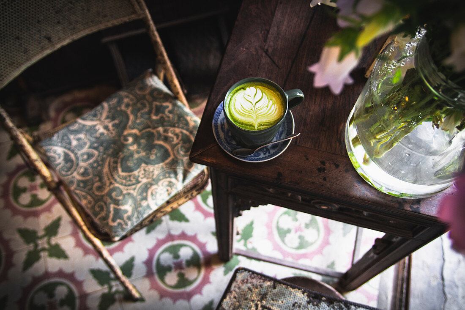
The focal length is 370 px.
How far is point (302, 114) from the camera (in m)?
0.682
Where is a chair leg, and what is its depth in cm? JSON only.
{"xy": [96, 244], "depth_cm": 95.3}
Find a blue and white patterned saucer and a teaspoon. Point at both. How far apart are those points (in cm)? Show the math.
Blue and white patterned saucer: pixel (261, 152), depth: about 64.3 cm
Teaspoon: pixel (253, 150), depth: about 62.4 cm
Gap in the image plane: about 1.5 cm
Depth gap = 64.3 - 62.4 = 1.9 cm
Total distance = sqrt(gap in the image plane^2 + depth gap^2) = sqrt(1.5^2 + 1.9^2) = 2.4 cm
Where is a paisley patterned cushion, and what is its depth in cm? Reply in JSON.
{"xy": [127, 154], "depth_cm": 94.6}
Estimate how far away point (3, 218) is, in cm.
133.0
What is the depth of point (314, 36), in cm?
73.9
